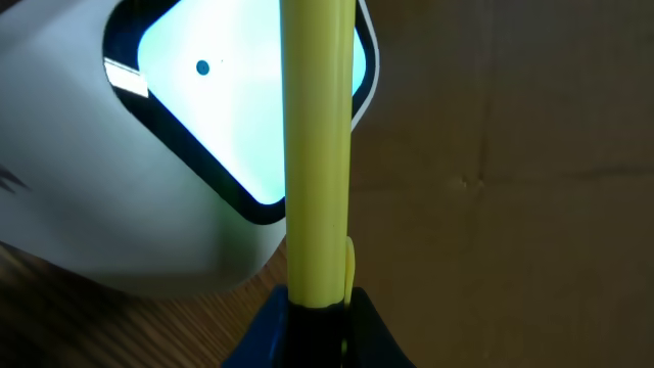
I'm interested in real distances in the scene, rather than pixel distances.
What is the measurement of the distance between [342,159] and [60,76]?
52 mm

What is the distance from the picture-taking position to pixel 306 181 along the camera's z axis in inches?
2.54

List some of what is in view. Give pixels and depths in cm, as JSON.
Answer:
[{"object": "white scanner", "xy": [122, 204], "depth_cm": 7.5}]

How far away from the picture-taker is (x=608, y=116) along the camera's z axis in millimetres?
158

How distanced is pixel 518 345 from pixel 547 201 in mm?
147

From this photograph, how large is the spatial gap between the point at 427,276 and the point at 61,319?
229mm

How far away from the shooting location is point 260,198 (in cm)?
9.9

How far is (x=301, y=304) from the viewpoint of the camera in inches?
2.92

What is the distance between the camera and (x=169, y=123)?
0.241ft

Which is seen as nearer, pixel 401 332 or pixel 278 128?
pixel 278 128

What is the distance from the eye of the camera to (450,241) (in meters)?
0.23

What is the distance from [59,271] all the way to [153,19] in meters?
0.09

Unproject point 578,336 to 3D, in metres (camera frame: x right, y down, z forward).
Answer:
(0.189, 0.114, 0.243)

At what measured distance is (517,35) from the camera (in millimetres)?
152

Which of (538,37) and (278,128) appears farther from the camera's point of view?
(538,37)

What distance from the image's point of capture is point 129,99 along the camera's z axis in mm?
65

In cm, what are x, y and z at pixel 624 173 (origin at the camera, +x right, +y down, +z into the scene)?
(15.6, -0.5, 17.0)
